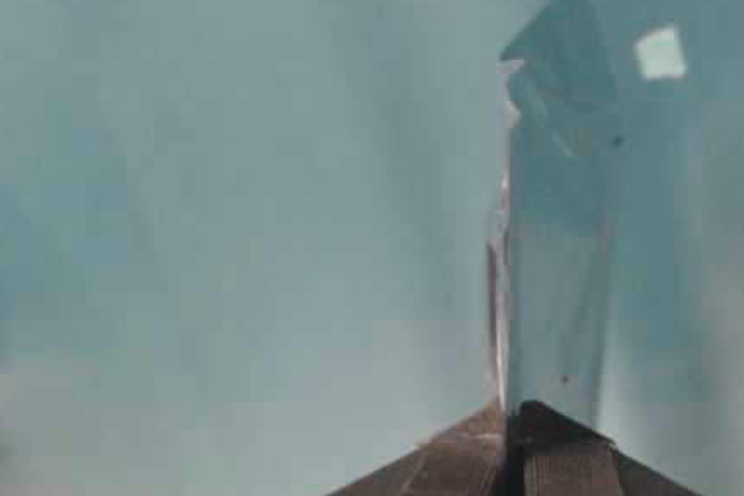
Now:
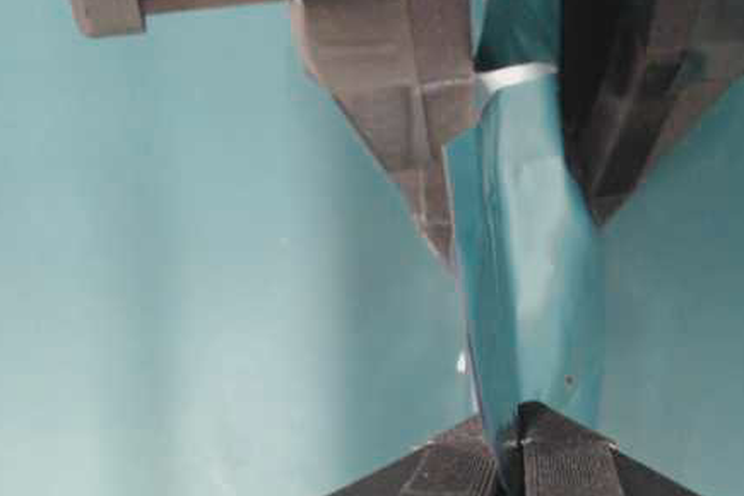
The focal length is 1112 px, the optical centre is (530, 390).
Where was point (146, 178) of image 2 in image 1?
[398, 123]
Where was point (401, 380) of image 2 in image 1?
[646, 250]
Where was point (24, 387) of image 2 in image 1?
[346, 332]
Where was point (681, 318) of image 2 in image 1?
out of view
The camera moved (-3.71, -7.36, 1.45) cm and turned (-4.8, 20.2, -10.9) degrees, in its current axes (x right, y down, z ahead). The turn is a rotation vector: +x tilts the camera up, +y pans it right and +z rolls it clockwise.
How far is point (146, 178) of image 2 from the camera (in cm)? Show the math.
Same point in image 1: (398, 123)
Lens distortion: small
With the camera's turn undone = (398, 123) rotated by (4.8, -20.2, 10.9) degrees = (30, -76)
Disparity in y = -76 - 178 = -254 px
Pixels from centre = -76 - 390 = -466 px
Depth = (focal length * move down - pixels from centre * move ahead) / disparity = (1112 * (-7.36) - (-466) * 1.45) / (-254) = (-8184.32 - (-675.7)) / (-254) = -7508.62 / (-254) = 29.6 cm
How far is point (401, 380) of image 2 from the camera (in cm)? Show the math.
Same point in image 1: (646, 250)
Lens distortion: small
With the camera's turn undone = (646, 250) rotated by (4.8, -20.2, 10.9) degrees = (284, 137)
Disparity in y = 137 - 380 = -243 px
Pixels from centre = 137 - 390 = -253 px
Depth = (focal length * move down - pixels from centre * move ahead) / disparity = (1112 * (-7.36) - (-253) * 1.45) / (-243) = (-8184.32 - (-366.85)) / (-243) = -7817.47 / (-243) = 32.2 cm
